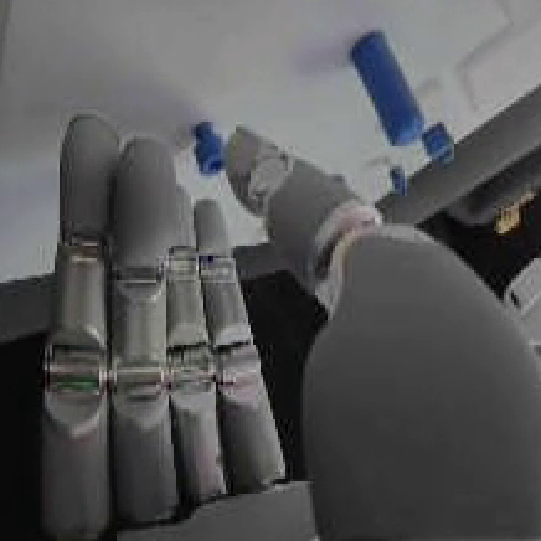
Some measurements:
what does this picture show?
a grey robot hand reaching over a pale surface with a few blue objects on it.
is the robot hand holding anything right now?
no, the hand is open and doesn't seem to be holding anything.
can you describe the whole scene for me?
a grey robotic hand with jointed fingers and a big thumb is seen from its wrist, stretched out toward a whitish surface. a few blue pieces lie on that surface, including a longer cylinder and some smaller bits. the area below the surface's edge is mostly dark.
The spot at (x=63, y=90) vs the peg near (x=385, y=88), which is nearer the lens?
spot at (x=63, y=90)
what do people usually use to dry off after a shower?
a towel
